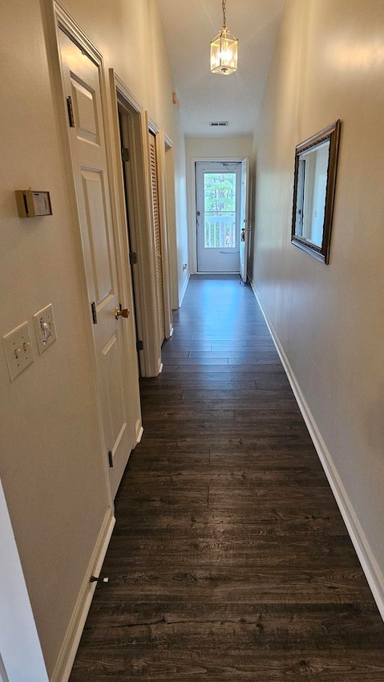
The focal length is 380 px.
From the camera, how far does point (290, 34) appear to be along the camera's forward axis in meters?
3.02

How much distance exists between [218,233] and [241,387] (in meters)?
4.76

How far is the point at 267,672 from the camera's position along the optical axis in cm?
126

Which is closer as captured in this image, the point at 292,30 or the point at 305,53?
the point at 305,53

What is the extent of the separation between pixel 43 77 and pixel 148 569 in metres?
1.80

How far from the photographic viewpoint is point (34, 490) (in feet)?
3.60

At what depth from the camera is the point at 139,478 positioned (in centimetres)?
214

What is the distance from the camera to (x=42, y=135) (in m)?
1.09

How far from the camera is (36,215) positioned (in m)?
1.03

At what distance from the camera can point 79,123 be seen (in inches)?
55.2

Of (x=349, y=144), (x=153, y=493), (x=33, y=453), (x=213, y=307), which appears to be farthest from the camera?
(x=213, y=307)

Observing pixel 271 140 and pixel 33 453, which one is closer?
pixel 33 453

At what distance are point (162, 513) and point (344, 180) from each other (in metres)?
1.85

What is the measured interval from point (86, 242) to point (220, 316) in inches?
135

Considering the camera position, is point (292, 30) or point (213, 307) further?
point (213, 307)

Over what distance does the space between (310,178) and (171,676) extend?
103 inches

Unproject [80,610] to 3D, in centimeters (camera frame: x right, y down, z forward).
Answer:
(-39, 96, 142)

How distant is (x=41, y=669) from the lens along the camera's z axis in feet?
3.82

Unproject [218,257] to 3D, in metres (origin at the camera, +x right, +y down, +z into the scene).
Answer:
(0.53, -1.64, 7.34)

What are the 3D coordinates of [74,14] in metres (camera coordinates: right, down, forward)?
(-0.40, -1.14, 1.32)

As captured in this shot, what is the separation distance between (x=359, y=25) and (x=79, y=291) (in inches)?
64.0

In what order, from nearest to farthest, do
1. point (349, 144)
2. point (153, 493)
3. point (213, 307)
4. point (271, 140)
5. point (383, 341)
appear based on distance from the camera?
1. point (383, 341)
2. point (349, 144)
3. point (153, 493)
4. point (271, 140)
5. point (213, 307)

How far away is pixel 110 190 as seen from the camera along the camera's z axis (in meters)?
1.82
